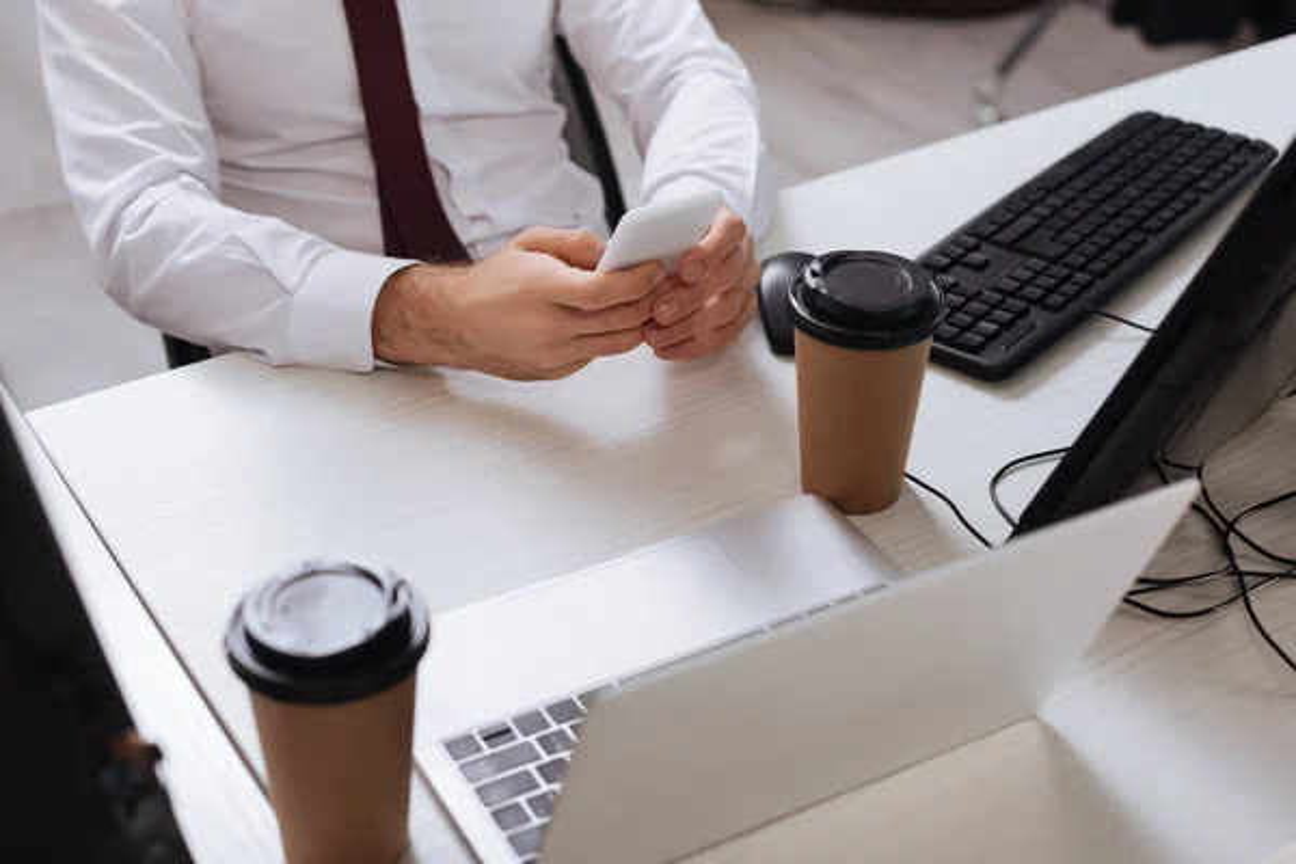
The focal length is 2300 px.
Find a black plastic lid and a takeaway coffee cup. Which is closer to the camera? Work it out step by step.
Black plastic lid: pixel (327, 633), depth ≈ 107.8 cm
Takeaway coffee cup: pixel (860, 372), depth ≈ 133.8 cm
Compare the depths: 107.8 < 133.8
Closer to the camera: black plastic lid
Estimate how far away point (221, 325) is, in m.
1.57
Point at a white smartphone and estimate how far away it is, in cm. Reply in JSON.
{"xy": [662, 232], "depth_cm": 140.6}
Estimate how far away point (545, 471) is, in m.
1.44
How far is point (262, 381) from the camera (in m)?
1.52
